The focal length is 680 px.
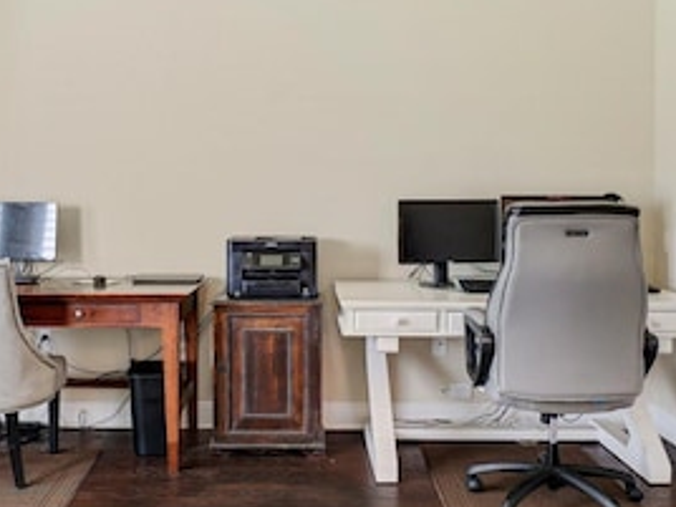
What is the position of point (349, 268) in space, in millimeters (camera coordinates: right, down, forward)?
(47, 71, 3544)

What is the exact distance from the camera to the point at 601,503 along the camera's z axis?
254 cm

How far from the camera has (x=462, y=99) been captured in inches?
139

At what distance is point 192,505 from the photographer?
267cm

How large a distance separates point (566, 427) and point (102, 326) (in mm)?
2353

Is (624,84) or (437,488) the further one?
(624,84)

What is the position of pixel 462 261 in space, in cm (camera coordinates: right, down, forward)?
(60, 3, 335)

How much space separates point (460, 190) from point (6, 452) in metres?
2.57

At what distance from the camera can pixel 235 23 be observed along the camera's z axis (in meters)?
3.43

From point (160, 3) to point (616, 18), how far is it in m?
2.35

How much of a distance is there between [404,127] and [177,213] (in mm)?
1260

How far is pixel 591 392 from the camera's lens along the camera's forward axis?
254 cm

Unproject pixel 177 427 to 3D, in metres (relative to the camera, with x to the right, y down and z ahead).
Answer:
(-0.72, 0.76, 2.98)

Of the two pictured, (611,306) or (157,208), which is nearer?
(611,306)

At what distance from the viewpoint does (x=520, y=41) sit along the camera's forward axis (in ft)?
11.5

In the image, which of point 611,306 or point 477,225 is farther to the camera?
point 477,225

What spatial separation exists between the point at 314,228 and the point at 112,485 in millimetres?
1540

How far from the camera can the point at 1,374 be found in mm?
2627

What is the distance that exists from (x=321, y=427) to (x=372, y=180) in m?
1.26

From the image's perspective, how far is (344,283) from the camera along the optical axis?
11.1ft

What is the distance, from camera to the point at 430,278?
3.48m
